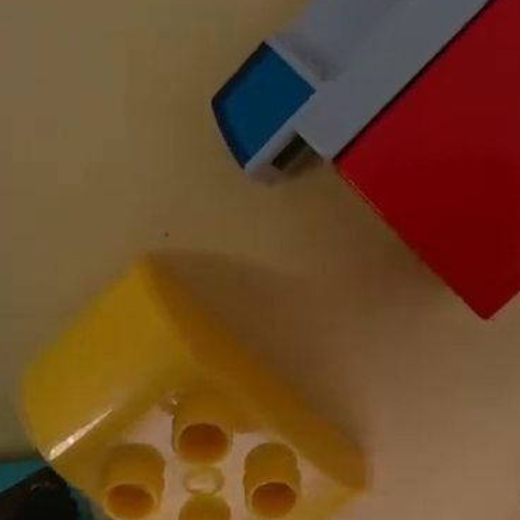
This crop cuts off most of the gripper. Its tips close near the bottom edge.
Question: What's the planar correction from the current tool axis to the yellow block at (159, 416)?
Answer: left 2.2 cm / up 1.7 cm

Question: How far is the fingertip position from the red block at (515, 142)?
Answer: around 6.6 cm

